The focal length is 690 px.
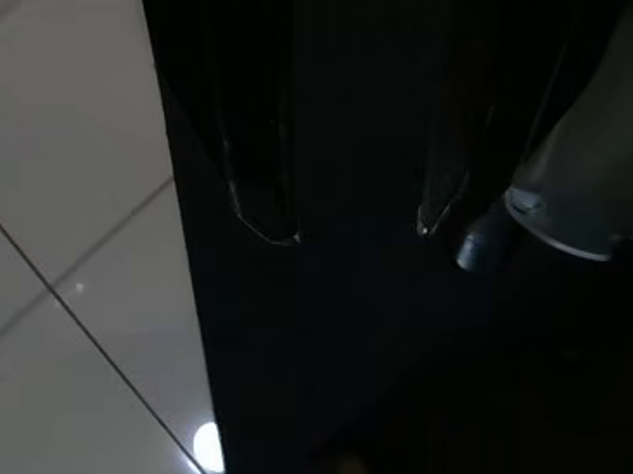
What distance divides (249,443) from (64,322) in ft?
0.738

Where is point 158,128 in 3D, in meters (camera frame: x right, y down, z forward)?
(-0.160, -0.108, 0.702)

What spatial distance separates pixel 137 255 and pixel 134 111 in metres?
0.145

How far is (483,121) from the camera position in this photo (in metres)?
0.084

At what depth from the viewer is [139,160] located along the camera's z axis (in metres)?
0.700

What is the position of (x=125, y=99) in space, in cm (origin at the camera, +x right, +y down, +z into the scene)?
(-19.4, -13.8, 70.6)

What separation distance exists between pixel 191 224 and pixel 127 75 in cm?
16.5

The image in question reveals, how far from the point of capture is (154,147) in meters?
0.700

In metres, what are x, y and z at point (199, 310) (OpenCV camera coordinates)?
(-0.116, 0.073, 0.676)

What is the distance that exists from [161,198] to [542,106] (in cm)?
64.1

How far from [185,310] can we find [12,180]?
8.90 inches

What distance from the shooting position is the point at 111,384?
67.4cm

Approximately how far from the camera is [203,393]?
666 millimetres

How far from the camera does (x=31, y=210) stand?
0.700 meters

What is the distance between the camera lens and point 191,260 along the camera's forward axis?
2.241 feet

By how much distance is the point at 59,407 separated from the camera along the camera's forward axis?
2.211 ft

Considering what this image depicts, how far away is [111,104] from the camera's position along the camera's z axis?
2.317 ft

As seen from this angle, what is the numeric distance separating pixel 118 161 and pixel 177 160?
0.061m
